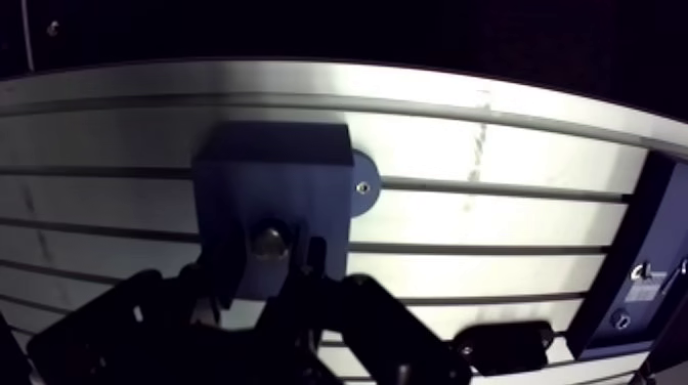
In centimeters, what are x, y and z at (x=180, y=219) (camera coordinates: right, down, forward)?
(-11.2, 1.2, 26.1)

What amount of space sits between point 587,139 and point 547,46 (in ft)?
3.490

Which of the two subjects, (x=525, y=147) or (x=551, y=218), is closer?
(x=525, y=147)

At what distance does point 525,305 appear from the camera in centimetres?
30.8

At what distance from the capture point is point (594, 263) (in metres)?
0.291

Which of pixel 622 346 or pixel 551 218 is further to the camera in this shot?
pixel 622 346

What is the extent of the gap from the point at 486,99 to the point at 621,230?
0.181 m

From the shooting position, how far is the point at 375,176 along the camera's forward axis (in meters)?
0.237

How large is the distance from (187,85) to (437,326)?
10.43 inches

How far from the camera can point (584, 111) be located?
229 millimetres

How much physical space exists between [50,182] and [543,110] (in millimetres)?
362

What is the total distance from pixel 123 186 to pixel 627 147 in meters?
0.377

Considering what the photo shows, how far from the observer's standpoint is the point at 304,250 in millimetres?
176

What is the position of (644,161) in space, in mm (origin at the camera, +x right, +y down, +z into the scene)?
(247, -34, 246)

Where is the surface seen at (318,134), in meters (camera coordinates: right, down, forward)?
(-0.011, -0.037, 0.210)

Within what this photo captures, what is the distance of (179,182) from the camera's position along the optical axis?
0.249 m

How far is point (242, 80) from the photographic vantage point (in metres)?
0.220

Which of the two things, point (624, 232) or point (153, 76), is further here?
point (624, 232)

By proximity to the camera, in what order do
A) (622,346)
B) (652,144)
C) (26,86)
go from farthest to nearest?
1. (622,346)
2. (652,144)
3. (26,86)

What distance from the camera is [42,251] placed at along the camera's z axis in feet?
0.896

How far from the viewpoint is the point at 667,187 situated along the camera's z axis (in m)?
0.221

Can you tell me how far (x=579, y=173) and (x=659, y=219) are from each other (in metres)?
0.117

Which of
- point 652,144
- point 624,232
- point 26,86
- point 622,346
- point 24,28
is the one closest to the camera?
point 26,86
